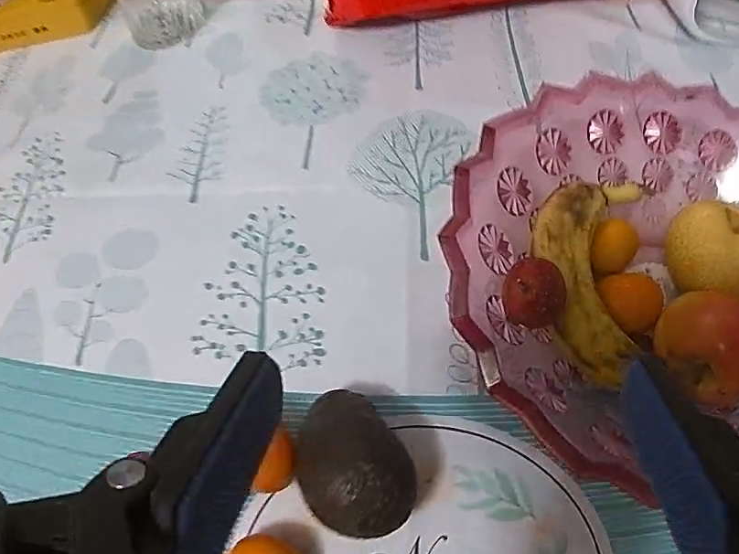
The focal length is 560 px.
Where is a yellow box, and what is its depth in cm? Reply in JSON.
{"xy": [37, 4], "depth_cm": 44.7}
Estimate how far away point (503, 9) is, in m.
0.505
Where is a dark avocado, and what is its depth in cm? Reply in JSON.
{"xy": [352, 464], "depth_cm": 23.2}
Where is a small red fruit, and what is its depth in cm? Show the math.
Pixel: (530, 291)
Opposite edges: (533, 258), (533, 329)
Size in the image = 329 − 258 = 71 px
Actual size ≈ 3.5 cm
Depth = focal length × actual size ÷ size in the image = 560 × 3.5 ÷ 71 = 27.6 cm
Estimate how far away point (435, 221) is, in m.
0.368
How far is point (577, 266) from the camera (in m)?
0.295
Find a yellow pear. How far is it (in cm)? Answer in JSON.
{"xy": [719, 246], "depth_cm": 29.5}
